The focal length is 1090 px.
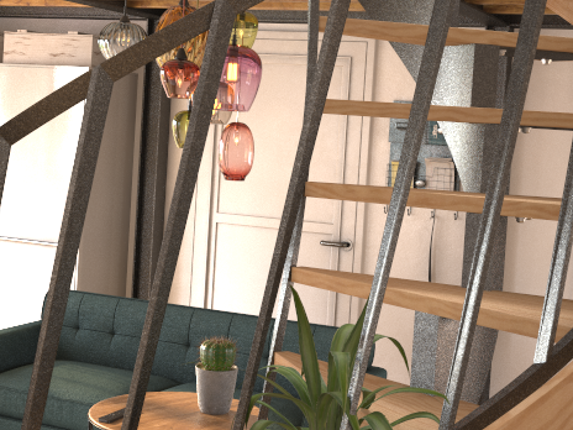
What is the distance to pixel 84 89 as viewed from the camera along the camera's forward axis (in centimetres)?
199

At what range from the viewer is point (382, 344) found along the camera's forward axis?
662 centimetres

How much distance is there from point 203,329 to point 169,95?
174 centimetres

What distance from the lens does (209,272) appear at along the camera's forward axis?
705 centimetres

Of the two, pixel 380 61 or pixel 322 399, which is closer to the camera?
pixel 322 399

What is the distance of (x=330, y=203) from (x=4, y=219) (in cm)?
209

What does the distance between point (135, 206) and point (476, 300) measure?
5.41m

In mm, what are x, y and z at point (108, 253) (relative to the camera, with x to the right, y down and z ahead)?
(-1152, 249, 7091)

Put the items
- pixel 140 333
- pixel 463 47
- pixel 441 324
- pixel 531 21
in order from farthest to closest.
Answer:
pixel 140 333 > pixel 463 47 > pixel 441 324 > pixel 531 21

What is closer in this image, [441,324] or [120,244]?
[441,324]

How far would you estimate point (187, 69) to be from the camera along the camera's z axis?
3.99 meters

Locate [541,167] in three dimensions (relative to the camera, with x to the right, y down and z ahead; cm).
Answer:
(144, -27, 618)

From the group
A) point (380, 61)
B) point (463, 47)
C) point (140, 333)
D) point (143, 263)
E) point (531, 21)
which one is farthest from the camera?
point (143, 263)

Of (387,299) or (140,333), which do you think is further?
(140,333)

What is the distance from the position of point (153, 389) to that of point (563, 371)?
3.41m

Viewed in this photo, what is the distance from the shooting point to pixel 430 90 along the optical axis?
6.48 ft

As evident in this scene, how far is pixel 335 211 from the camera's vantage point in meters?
6.68

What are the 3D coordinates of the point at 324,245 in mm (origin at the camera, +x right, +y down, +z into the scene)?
(229, 182, 6650)

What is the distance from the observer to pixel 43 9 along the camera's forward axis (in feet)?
24.2

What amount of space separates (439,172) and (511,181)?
0.42 metres

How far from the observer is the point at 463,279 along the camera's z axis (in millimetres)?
2747

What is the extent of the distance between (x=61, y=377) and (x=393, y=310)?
218cm

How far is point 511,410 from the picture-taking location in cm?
204
